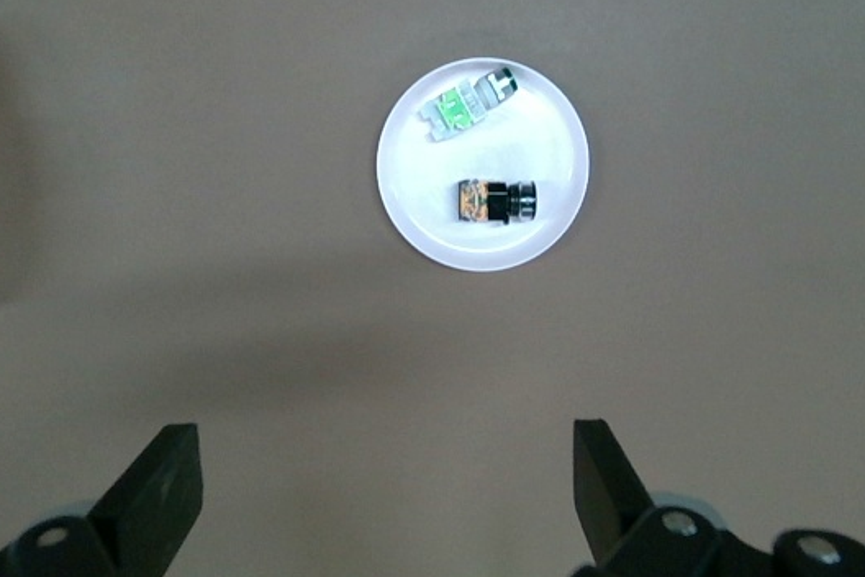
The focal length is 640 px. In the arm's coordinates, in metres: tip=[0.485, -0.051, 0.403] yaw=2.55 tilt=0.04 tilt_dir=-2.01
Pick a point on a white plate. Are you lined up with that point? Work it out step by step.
White plate: at (531, 138)
Where the gripper would land: (414, 235)
Gap right in the image: about 0.105 m
Gap up in the image: about 0.082 m
Image right, in the arm's axes = (cos(yaw), sin(yaw)) = (cos(2.55), sin(2.55)) = (-0.830, 0.558)
Image up, in the arm's axes = (-sin(yaw), cos(yaw)) = (-0.558, -0.830)
Move = gap right * image right + gap up * image up = 0.105 * (-0.830, 0.558) + 0.082 * (-0.558, -0.830) = (-0.133, -0.009) m
Goal = tip + move = (0.485, -0.051) + (-0.133, -0.009) = (0.352, -0.060) m
Distance to move = sqrt((-0.133)^2 + (-0.009)^2) = 0.133 m
Lined up (within 0.02 m)? 0.133 >= 0.02, so no
